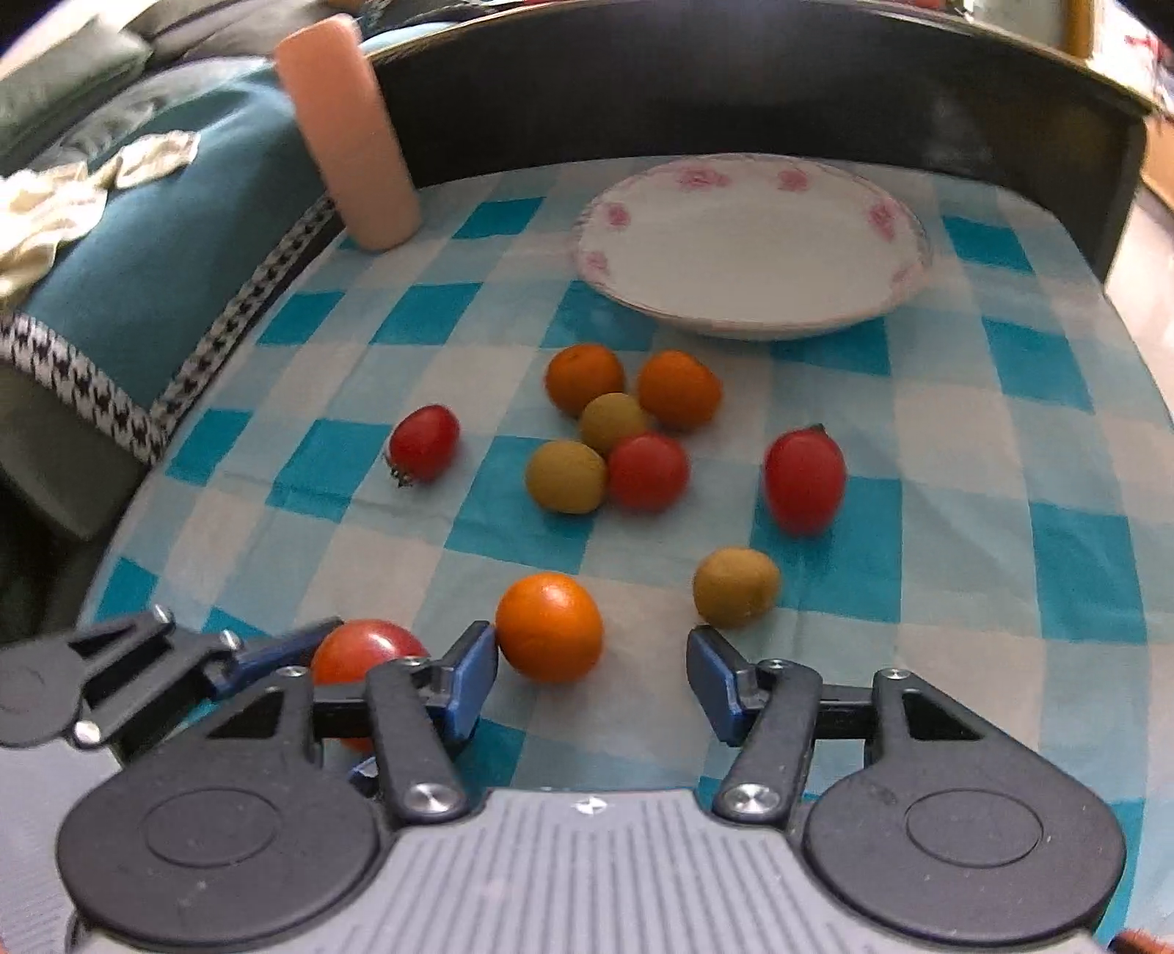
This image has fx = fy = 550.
Which of the small tan fruit at (613, 419) or the small yellow fruit at (735, 581) leaves more empty space between itself and the top of the image? Answer: the small yellow fruit
If y increases upward from the bottom of the image, is the y of the smaller orange fruit at (679, 389) minus the y of the small yellow fruit at (735, 581) positive or negative? Answer: positive
